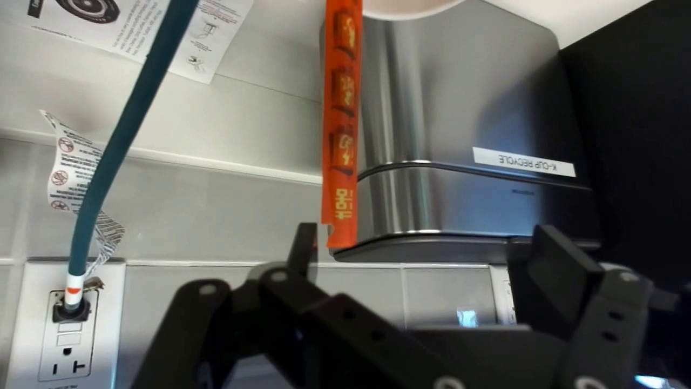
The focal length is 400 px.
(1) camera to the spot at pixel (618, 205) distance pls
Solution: 35.8 centimeters
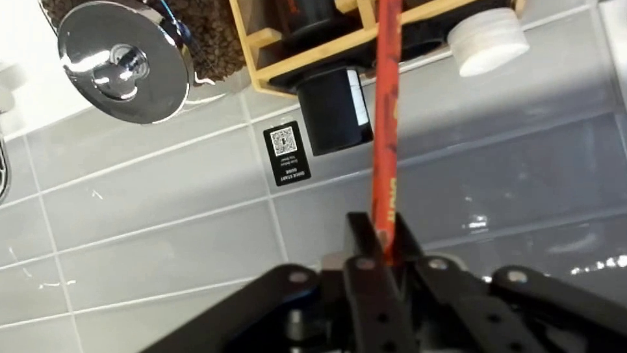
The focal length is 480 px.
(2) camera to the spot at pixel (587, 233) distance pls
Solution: 51.2 centimeters
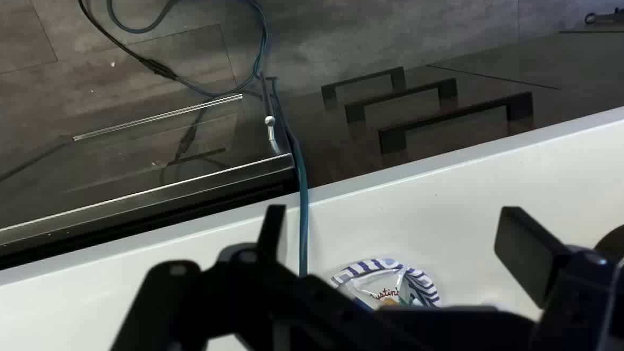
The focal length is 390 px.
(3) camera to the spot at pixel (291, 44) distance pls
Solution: 160.8 centimeters
